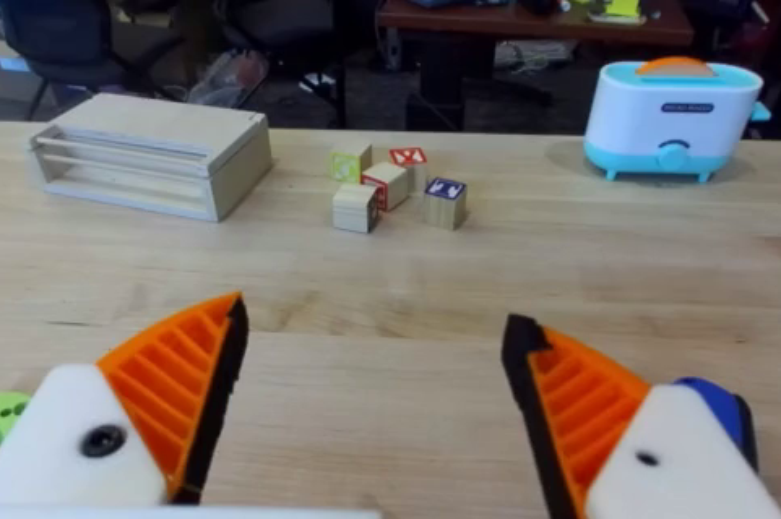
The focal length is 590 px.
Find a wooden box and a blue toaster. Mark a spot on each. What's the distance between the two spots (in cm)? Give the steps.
Wooden box: pixel (151, 154), depth ~ 52.6 cm
Blue toaster: pixel (674, 119), depth ~ 51.1 cm
Gap across the image ~ 45.6 cm
Depth gap = 52.6 - 51.1 = 1.5 cm
Distance = sqrt(gap across the image**2 + depth gap**2) = sqrt(45.6**2 + 1.5**2) = 45.6 cm
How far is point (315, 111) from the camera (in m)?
2.763
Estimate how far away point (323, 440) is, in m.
0.339
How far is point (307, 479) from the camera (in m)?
0.320
